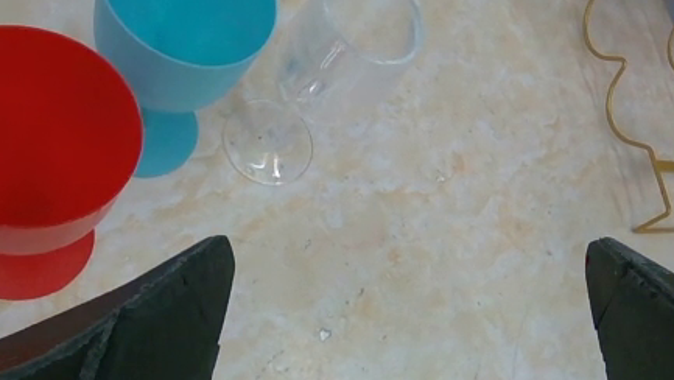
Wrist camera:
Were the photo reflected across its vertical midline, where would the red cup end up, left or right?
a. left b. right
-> b. right
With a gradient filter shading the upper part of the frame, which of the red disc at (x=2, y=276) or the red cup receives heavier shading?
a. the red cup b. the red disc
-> a. the red cup
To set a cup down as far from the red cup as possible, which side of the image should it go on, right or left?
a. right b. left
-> a. right
